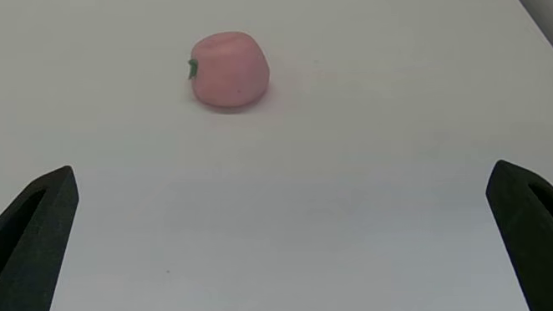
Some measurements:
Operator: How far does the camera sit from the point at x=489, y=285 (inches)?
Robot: Maybe 12.0 in.
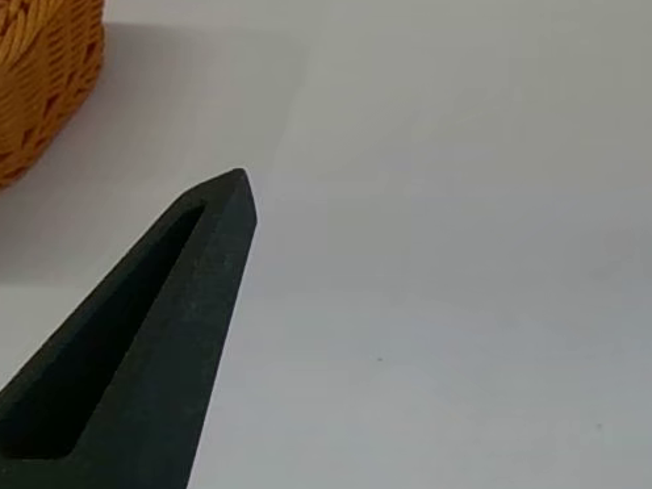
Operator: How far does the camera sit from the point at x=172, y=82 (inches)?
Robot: Maybe 17.9 in.
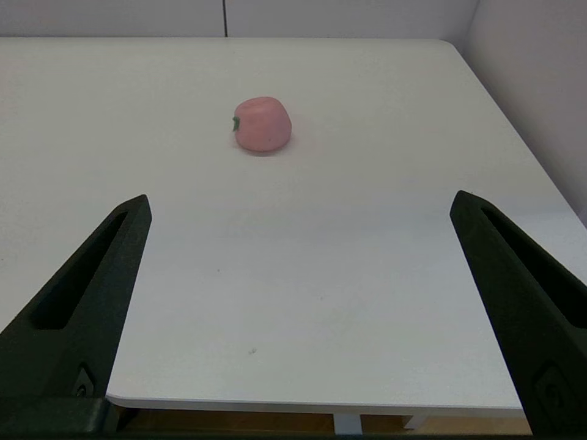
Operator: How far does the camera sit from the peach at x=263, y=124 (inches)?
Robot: Maybe 15.7 in.
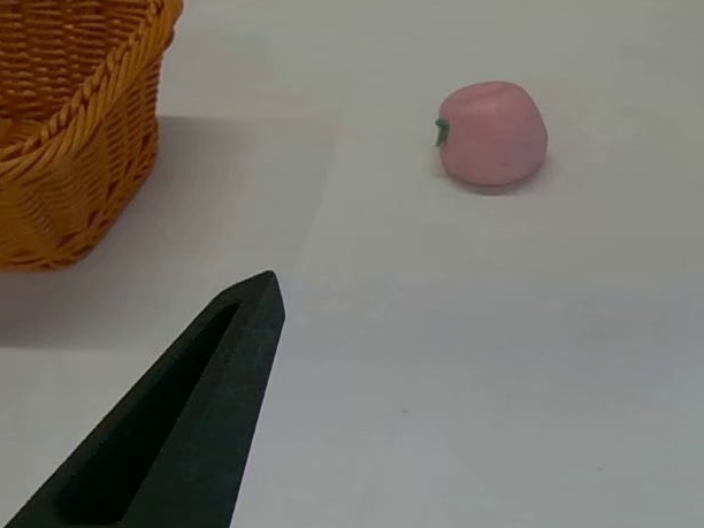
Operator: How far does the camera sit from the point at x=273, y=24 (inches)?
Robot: Maybe 23.5 in.
